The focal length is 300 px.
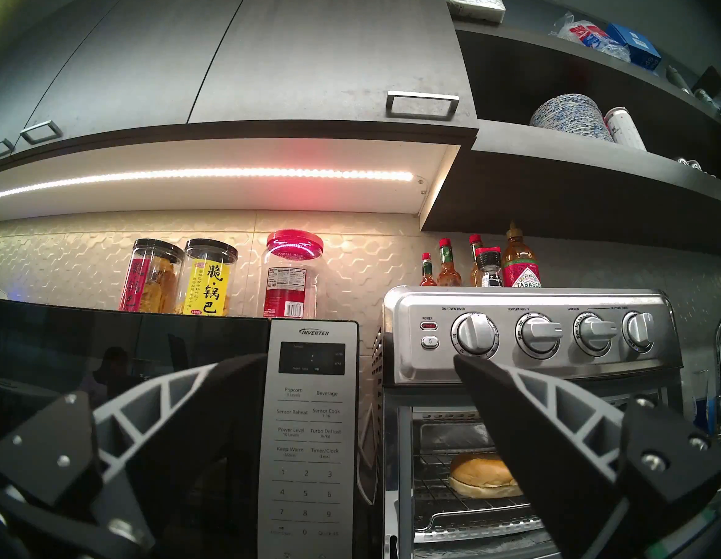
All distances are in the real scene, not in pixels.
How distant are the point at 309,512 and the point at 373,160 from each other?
529 mm

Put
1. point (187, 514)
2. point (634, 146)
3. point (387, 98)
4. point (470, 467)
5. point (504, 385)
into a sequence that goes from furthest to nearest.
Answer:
point (634, 146) > point (387, 98) > point (470, 467) > point (187, 514) > point (504, 385)

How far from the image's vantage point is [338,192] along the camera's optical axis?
66.9 centimetres

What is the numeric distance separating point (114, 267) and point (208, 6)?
0.67 m

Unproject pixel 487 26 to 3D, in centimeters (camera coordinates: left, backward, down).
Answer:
(-30.3, -61.0, -60.1)

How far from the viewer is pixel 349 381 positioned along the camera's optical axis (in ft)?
0.89

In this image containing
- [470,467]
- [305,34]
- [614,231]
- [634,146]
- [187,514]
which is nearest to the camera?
[187,514]

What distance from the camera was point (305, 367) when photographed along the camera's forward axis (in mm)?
274

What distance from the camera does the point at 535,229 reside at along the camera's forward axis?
71.6 cm

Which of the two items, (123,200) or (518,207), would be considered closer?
(518,207)

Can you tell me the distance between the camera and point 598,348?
0.29 meters

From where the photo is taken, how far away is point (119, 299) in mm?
670

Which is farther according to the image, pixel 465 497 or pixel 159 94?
pixel 159 94

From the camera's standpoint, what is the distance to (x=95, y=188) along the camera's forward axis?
62.4 cm

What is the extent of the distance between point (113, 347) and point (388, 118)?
459 millimetres

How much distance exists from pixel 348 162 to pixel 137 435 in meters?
0.55

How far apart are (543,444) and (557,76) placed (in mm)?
947

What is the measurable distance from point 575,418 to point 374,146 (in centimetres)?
50.7

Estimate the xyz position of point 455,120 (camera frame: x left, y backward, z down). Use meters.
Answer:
(-0.146, -0.442, -0.244)

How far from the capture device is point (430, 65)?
47.8cm

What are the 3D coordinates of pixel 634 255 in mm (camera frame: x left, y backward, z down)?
(-788, -749, -68)

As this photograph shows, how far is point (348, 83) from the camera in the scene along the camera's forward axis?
1.496ft

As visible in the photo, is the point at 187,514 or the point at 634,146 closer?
the point at 187,514
